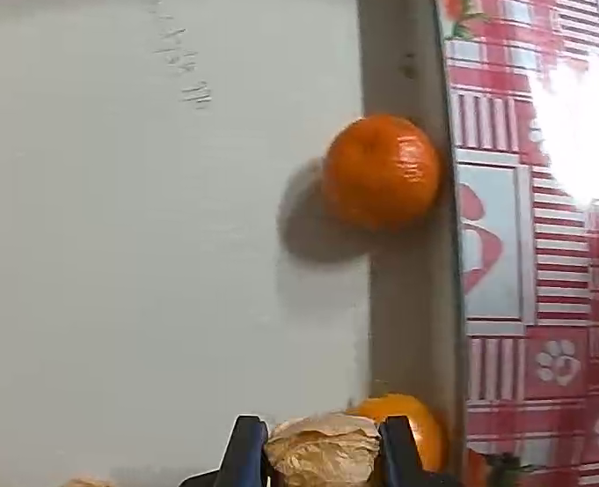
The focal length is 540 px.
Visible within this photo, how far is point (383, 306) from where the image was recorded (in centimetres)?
19.3

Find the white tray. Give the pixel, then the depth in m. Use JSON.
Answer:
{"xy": [107, 238], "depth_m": 0.192}

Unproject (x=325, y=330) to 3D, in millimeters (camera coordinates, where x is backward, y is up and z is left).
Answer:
(-190, -31, -9)

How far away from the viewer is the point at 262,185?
198 millimetres

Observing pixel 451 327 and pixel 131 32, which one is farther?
pixel 131 32

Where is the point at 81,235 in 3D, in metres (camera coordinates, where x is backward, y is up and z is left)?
(-0.192, 0.004, 0.082)

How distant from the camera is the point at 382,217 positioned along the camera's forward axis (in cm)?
17.3

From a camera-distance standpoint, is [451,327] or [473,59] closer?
[451,327]

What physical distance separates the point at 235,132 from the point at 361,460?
0.135m

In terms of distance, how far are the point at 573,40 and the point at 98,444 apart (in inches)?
10.49

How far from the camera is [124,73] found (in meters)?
0.204

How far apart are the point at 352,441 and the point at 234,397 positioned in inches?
3.44

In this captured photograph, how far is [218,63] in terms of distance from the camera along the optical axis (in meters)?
0.206

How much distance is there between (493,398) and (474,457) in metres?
0.024

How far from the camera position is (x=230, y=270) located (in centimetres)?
19.2

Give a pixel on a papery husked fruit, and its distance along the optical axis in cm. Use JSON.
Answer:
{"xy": [323, 468], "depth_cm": 10.2}

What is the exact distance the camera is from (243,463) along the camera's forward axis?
9.7 centimetres

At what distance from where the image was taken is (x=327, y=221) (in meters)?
0.197

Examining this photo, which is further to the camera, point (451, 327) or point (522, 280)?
point (522, 280)
